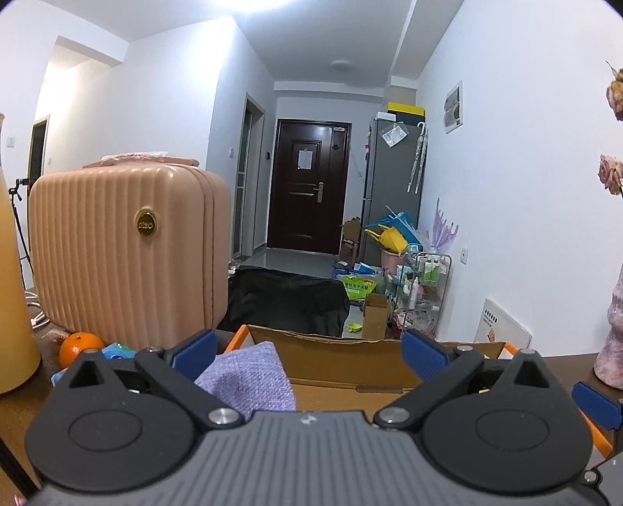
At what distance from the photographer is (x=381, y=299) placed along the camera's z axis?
212.4cm

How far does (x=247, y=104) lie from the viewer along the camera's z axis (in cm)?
312.4

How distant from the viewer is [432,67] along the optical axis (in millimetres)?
2220

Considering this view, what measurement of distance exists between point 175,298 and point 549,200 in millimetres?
1161

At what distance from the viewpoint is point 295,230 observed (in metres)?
4.683

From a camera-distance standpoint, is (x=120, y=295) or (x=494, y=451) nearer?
(x=494, y=451)

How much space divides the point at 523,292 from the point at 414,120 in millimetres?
2271

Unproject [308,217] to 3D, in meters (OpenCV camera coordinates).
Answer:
(-0.024, -0.683, 4.615)

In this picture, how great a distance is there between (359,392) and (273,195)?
4.489m

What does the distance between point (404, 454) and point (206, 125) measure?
2.737 meters

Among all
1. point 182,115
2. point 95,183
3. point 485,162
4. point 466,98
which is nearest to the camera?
point 95,183

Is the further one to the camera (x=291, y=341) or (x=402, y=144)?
(x=402, y=144)

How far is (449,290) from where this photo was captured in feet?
5.717

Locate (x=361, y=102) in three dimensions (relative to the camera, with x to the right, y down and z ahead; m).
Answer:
(0.800, -2.480, 4.047)

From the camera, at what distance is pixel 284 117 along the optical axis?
13.944 feet

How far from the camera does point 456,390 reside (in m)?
0.070

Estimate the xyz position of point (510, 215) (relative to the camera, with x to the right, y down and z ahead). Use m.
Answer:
(0.901, -0.200, 1.078)

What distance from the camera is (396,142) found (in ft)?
8.505

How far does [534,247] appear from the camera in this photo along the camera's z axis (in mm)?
878

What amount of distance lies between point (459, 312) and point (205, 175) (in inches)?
63.92

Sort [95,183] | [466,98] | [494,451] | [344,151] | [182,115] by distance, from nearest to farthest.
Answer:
[494,451] → [95,183] → [466,98] → [182,115] → [344,151]

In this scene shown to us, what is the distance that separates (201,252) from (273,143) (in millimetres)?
4484

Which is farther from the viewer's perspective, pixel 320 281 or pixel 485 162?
pixel 485 162
